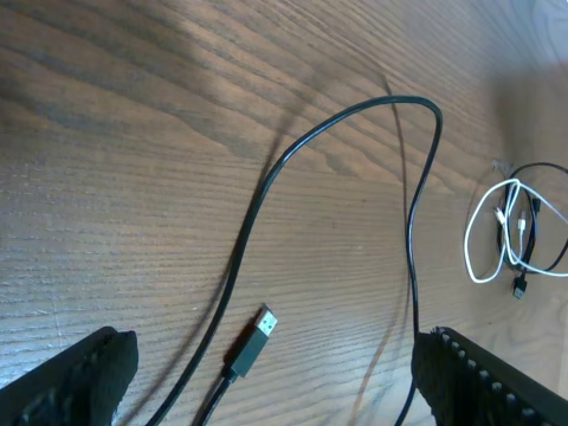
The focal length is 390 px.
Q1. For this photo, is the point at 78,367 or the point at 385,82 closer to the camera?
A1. the point at 78,367

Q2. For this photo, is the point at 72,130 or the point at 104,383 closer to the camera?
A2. the point at 104,383

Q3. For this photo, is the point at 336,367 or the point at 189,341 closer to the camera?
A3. the point at 189,341

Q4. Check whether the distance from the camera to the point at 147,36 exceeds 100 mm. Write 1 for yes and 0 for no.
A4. 1

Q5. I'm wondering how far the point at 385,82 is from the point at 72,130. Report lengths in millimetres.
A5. 237 mm

